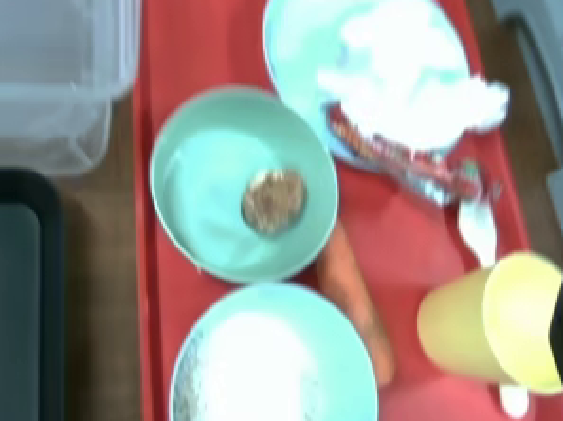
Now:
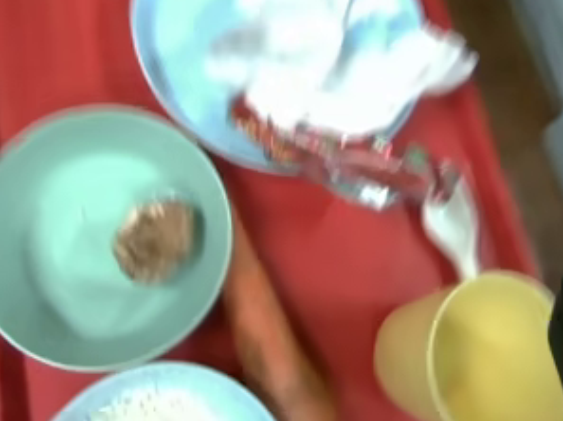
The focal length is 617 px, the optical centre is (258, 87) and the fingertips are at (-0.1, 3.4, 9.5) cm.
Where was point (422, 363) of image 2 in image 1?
[476, 313]
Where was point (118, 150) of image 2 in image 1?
[252, 125]
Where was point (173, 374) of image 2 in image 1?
[293, 295]
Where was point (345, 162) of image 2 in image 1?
[411, 167]
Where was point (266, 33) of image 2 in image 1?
[364, 59]
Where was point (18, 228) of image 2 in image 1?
[166, 173]
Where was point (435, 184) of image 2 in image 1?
[482, 191]
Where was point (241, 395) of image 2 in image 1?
[340, 319]
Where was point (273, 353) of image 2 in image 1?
[357, 298]
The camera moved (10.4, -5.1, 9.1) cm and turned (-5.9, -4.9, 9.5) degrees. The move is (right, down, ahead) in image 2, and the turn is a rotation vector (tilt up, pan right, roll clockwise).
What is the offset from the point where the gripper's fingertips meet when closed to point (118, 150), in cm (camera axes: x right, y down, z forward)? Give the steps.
Match in image 1: (252, 125)
Lens distortion: small
With the camera's turn undone = (252, 125) rotated by (5.9, 4.9, -9.5) degrees = (306, 58)
Disparity in x = 306 - 118 = 188 px
Pixels from centre = 306 - 258 = 48 px
Depth = (focal length · move right - pixels from centre · move ahead) / disparity = (617 · 10.4 - 48 · 9.1) / 188 = (6416.8 - 436.8) / 188 = 5980 / 188 = 31.8 cm
Right of the camera = (x - centre x) · depth / focal length = (118 - 258) · 31.8 / 617 = -7.2 cm
Down from the camera = (y - centre y) · depth / focal length = (150 - 87) · 31.8 / 617 = 3.2 cm
From the fingertips = (right, down, depth) - fingertips = (-7.2, 3.2, 31.8) - (-0.1, 3.4, 9.5) = (-7.1, -0.2, 22.3) cm
Between the fingers? no
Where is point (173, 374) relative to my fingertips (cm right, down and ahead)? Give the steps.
Match in image 1: (293, 295)
Lens distortion: small
With the camera's turn undone = (293, 295) rotated by (5.9, 4.9, -9.5) degrees = (373, 216)
Disparity in x = 373 - 173 = 200 px
Pixels from centre = 373 - 258 = 115 px
Depth = (focal length · move right - pixels from centre · move ahead) / disparity = (617 · 10.4 - 115 · 9.1) / 200 = (6416.8 - 1046.5) / 200 = 5370.3 / 200 = 26.9 cm
Right of the camera = (x - centre x) · depth / focal length = (173 - 258) · 26.9 / 617 = -3.7 cm
Down from the camera = (y - centre y) · depth / focal length = (374 - 87) · 26.9 / 617 = 12.5 cm
From the fingertips = (right, down, depth) - fingertips = (-3.7, 12.5, 26.9) - (-0.1, 3.4, 9.5) = (-3.6, 9.1, 17.4) cm
Between the fingers? no
